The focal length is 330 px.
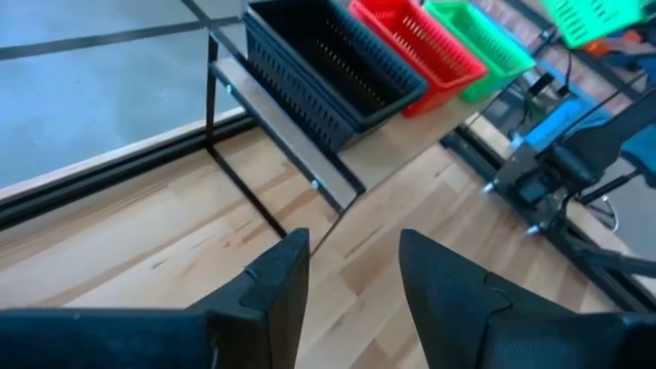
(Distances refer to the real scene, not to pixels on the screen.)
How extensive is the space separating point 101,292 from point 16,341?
34.3 cm

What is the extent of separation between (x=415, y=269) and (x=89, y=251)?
13.95 inches

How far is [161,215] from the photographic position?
1.220 feet

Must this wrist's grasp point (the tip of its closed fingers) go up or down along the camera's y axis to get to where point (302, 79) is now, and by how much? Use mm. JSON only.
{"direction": "up", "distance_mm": 110}

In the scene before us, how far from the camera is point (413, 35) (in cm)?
43.7

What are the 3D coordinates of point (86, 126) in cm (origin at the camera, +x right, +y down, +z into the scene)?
(-94.9, -23.8, 127.9)

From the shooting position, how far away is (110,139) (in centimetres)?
128.3

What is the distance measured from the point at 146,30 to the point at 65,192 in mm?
1713

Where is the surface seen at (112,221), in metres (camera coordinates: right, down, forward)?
(-0.231, 0.036, 0.349)

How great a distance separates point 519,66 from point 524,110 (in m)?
2.622

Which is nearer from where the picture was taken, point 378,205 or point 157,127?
point 378,205

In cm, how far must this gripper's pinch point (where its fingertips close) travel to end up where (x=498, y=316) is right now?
5.6

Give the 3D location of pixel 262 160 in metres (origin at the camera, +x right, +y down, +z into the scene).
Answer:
(-0.094, -0.038, 0.466)

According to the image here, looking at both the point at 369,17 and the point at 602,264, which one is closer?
the point at 369,17

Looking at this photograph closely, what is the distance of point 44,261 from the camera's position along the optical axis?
0.308 m

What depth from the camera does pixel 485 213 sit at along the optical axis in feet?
1.895

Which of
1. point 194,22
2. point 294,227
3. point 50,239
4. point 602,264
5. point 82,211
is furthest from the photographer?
point 194,22

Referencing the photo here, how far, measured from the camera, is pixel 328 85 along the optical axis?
0.266 m

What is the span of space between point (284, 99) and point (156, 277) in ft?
0.723

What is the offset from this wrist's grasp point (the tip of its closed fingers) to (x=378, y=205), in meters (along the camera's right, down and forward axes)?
(0.063, 0.008, 0.390)

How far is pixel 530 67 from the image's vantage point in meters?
0.426

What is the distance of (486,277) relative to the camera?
0.072m

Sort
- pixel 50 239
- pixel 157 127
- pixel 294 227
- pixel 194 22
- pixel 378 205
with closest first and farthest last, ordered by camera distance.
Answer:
pixel 50 239, pixel 294 227, pixel 378 205, pixel 157 127, pixel 194 22

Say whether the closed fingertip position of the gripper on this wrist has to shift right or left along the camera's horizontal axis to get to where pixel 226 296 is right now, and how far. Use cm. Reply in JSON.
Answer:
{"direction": "left", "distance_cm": 3.0}

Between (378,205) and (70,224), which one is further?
(378,205)

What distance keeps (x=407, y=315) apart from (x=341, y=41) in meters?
0.331

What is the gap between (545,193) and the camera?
0.572 m
